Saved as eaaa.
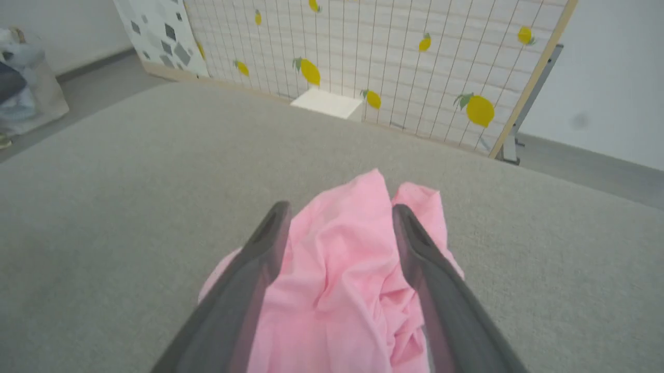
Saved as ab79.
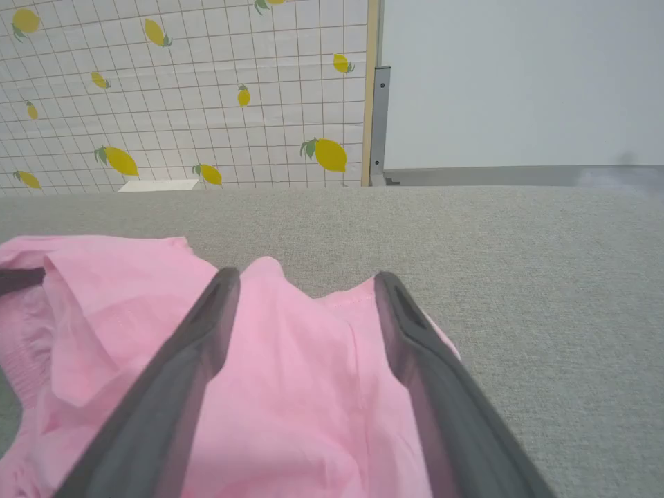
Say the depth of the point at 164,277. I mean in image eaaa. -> Roughly 8.8 inches.
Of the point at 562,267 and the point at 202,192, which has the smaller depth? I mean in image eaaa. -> The point at 562,267.
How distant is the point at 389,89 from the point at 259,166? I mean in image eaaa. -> Roughly 26.0 inches.
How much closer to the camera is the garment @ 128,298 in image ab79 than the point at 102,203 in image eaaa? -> 4.3 inches.
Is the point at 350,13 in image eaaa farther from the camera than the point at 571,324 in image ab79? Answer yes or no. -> Yes.
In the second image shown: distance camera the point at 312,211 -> Roughly 14.0 inches.
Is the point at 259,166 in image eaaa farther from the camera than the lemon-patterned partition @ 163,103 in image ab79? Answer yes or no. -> No.
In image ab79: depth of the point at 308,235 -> Roughly 12.3 inches.
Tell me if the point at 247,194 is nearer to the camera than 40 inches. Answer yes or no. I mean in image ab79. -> Yes.
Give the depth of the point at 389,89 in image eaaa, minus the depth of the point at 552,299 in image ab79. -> 23.6 inches.
